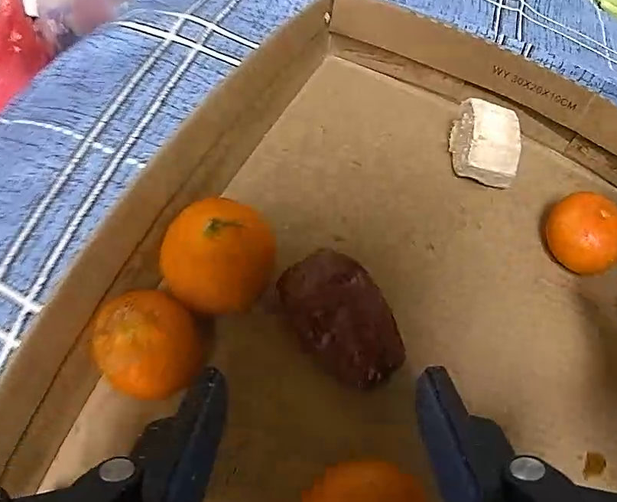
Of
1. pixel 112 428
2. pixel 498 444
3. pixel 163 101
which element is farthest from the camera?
pixel 163 101

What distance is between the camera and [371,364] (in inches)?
5.06

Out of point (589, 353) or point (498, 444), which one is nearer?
point (498, 444)

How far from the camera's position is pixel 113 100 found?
0.19 metres

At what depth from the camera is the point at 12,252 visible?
147 mm

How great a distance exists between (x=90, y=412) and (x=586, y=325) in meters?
0.18

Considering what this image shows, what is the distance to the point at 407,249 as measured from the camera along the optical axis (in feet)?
0.55

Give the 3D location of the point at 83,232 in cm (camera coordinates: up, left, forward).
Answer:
(0.7, 8.3, 16.0)

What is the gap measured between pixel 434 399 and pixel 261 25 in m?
0.20

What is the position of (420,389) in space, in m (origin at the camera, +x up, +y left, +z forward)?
(-0.033, -0.027, 0.107)

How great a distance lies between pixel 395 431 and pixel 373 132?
4.81 inches

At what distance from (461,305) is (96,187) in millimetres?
143

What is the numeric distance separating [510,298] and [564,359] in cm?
3.1

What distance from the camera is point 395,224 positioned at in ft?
0.57

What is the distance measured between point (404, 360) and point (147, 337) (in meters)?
0.07

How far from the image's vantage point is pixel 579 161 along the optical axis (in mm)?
197

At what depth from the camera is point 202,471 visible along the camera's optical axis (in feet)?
0.28

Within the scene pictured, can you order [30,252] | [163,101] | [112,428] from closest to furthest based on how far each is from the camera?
[112,428], [30,252], [163,101]

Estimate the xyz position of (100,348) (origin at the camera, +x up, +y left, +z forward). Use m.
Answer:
(-0.027, 0.058, 0.119)

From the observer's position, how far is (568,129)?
190 millimetres

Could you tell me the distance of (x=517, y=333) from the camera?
0.509 feet

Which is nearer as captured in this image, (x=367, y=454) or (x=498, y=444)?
(x=498, y=444)

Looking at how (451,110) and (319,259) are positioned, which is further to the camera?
(451,110)
